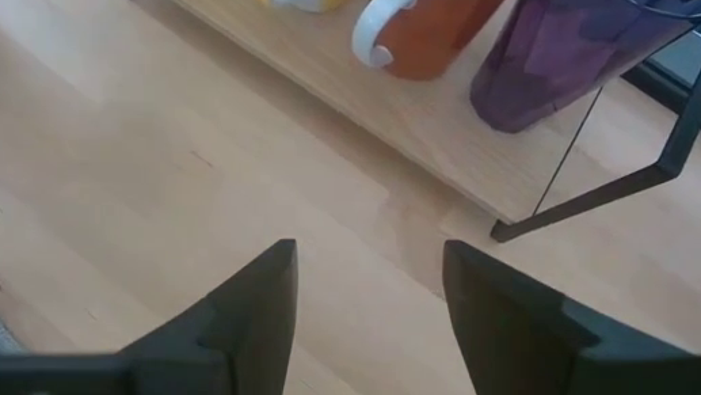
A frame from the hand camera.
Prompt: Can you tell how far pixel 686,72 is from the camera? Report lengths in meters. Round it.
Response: I'd estimate 0.42 meters.

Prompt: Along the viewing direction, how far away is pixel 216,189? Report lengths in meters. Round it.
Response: The camera is 0.35 meters from pixel 216,189.

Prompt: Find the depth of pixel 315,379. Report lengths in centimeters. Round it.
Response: I'd estimate 32 centimeters.

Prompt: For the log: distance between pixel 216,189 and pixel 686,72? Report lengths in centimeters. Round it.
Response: Roughly 45 centimeters in a straight line.

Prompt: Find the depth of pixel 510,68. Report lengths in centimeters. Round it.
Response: I'd estimate 29 centimeters.

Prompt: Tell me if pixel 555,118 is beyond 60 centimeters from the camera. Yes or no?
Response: No.

